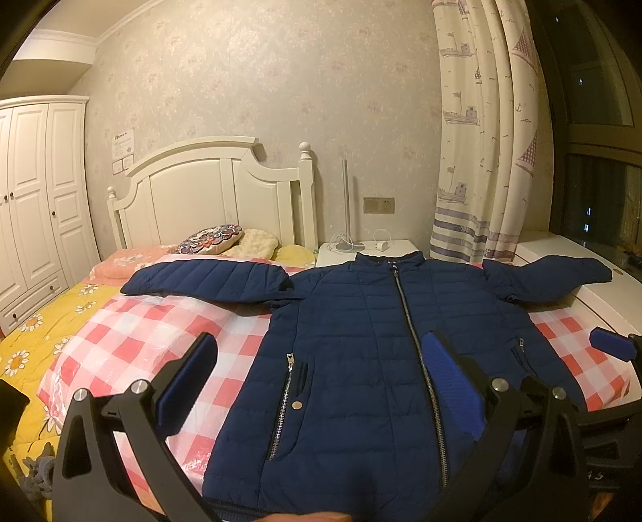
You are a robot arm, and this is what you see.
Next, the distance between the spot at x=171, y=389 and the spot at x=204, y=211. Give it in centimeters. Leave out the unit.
139.4
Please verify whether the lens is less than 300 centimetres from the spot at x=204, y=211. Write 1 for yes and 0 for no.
1
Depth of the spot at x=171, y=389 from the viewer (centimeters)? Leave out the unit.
6.8
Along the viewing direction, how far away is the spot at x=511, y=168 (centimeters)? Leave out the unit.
52.3
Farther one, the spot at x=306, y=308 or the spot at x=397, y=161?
spot at x=397, y=161
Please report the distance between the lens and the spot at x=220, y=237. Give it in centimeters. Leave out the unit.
104.3
